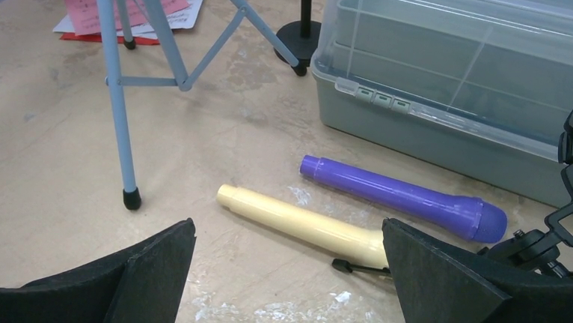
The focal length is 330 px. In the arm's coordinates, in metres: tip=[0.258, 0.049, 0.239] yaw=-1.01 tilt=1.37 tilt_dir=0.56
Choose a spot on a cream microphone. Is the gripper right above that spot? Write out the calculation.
Cream microphone: at (354, 242)
Spot straight below the gripper: (295, 316)
Error right in the picture ≈ 0.062 m
Error up in the picture ≈ 0.061 m
Picture right, in the arm's axes = (cos(yaw), sin(yaw)) = (cos(-1.01), sin(-1.01)) = (0.532, -0.847)
Picture up, in the arm's axes = (-sin(yaw), cos(yaw)) = (0.847, 0.532)
Move = error right × picture right + error up × picture up = 0.062 × (0.532, -0.847) + 0.061 × (0.847, 0.532) = (0.085, -0.020) m
Goal = tip + move = (0.258, 0.049) + (0.085, -0.020) = (0.343, 0.029) m
Distance to move = √(0.085² + (-0.020)²) = 0.087 m
Lined up (within 0.02 m)? 0.087 ≥ 0.02, so no
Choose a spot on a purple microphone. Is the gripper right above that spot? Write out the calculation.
Purple microphone: at (464, 214)
Spot straight below the gripper: (295, 316)
Error right in the picture ≈ 0.183 m
Error up in the picture ≈ 0.086 m
Picture right, in the arm's axes = (cos(yaw), sin(yaw)) = (cos(-1.01), sin(-1.01)) = (0.532, -0.847)
Picture up, in the arm's axes = (-sin(yaw), cos(yaw)) = (0.847, 0.532)
Move = error right × picture right + error up × picture up = 0.183 × (0.532, -0.847) + 0.086 × (0.847, 0.532) = (0.170, -0.109) m
Goal = tip + move = (0.258, 0.049) + (0.170, -0.109) = (0.428, -0.060) m
Distance to move = √(0.170² + (-0.109)²) = 0.202 m
Lined up (within 0.02 m)? 0.202 ≥ 0.02, so no
